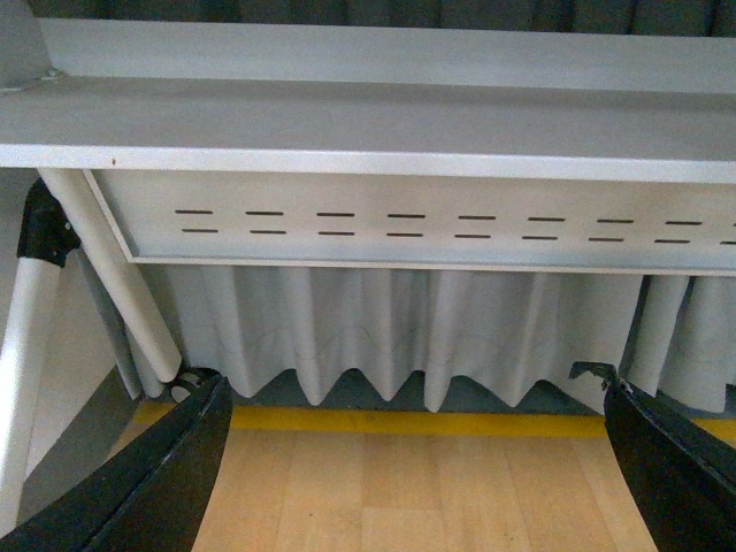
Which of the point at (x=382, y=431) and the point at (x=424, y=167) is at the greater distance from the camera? the point at (x=382, y=431)
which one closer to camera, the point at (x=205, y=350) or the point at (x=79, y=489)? the point at (x=79, y=489)
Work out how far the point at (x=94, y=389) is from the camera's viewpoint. 706 millimeters
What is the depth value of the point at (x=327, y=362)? 805 millimeters
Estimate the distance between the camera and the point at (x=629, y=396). 90 millimeters
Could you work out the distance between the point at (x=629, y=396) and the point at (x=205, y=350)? 795 millimeters
